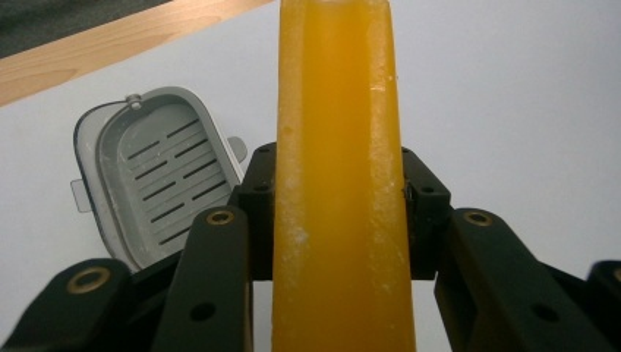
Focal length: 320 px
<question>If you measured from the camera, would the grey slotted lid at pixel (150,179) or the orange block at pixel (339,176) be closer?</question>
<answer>That would be the orange block.</answer>
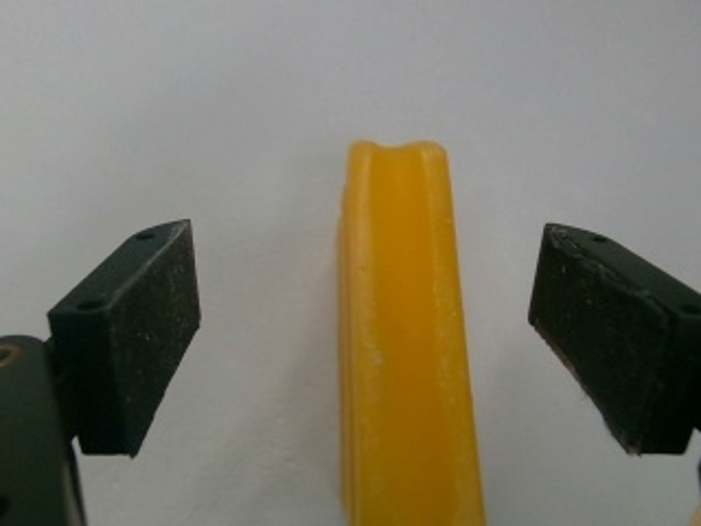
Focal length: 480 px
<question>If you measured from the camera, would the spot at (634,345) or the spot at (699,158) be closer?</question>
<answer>That would be the spot at (634,345).</answer>
